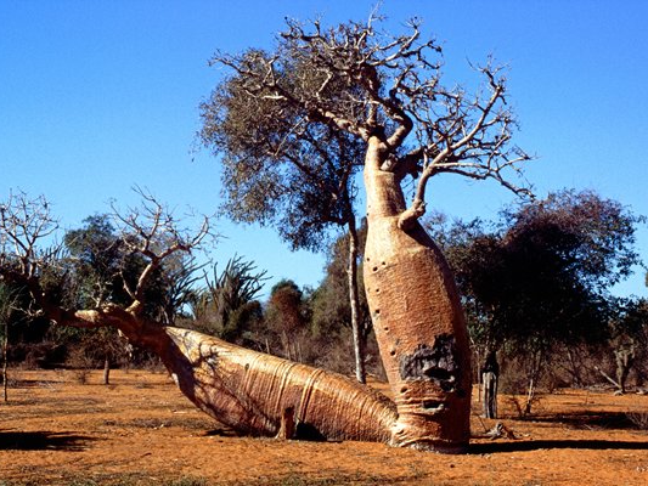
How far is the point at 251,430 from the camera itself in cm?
1096

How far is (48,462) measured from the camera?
27.8 ft

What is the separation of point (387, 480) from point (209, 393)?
4008mm

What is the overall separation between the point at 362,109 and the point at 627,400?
15192mm

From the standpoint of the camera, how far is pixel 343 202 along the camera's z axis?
52.0 feet

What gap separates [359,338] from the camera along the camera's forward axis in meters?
14.4

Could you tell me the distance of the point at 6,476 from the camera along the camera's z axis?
7.56m

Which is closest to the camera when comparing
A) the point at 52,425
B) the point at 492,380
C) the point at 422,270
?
the point at 422,270

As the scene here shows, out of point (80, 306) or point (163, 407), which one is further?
point (80, 306)

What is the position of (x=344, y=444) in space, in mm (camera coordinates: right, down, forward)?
(259, 2519, 10114)

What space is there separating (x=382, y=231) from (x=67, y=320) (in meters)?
5.01

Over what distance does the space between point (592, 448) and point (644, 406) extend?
11.5m

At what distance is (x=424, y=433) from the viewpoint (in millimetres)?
9573

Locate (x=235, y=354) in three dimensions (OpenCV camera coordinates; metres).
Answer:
(-1.22, 1.53, 11.12)

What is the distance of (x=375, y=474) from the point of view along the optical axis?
8039 mm

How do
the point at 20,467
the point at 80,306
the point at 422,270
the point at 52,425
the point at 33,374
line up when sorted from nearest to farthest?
the point at 20,467, the point at 422,270, the point at 52,425, the point at 80,306, the point at 33,374

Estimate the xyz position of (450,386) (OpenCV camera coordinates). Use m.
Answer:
(1.50, 1.70, 9.58)

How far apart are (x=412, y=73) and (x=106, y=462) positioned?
22.3 ft

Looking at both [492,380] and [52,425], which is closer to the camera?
[52,425]

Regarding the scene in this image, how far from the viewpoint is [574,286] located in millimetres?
15429

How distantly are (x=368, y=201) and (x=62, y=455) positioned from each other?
4843 millimetres

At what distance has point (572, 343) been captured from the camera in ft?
52.0

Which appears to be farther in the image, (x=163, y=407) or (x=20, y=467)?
(x=163, y=407)
